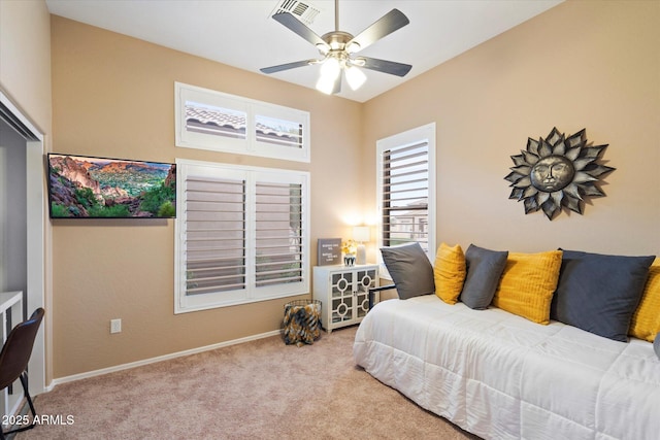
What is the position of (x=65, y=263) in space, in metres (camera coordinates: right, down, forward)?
(-2.29, 0.37, 2.71)

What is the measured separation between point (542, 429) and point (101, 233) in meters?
3.55

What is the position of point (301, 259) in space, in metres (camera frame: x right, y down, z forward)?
(-0.36, 0.50, 3.98)

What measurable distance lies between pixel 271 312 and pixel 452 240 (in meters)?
2.24

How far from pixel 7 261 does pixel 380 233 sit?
12.1 feet

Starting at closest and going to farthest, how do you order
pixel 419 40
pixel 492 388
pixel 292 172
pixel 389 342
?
pixel 492 388, pixel 389 342, pixel 419 40, pixel 292 172

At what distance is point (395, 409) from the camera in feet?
7.47

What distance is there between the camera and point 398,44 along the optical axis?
3.10 m

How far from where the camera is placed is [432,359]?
2219mm

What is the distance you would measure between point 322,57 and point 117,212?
2.51 meters

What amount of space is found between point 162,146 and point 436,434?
3.35 m

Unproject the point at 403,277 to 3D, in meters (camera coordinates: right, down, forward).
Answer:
(0.69, 0.54, 2.95)

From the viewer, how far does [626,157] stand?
222 cm

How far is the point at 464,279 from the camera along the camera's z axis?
2.78 meters

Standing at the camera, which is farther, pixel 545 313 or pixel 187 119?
pixel 187 119

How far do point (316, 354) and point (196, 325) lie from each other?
129 centimetres

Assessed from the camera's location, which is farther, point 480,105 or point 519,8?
point 480,105

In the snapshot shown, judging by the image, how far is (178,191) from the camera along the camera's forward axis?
10.4ft

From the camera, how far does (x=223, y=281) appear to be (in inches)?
135

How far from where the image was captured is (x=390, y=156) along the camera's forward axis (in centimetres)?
422

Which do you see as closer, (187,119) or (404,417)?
(404,417)

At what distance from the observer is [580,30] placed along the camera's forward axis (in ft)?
8.00

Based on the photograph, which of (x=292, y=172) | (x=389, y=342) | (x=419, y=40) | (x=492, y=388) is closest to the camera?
(x=492, y=388)
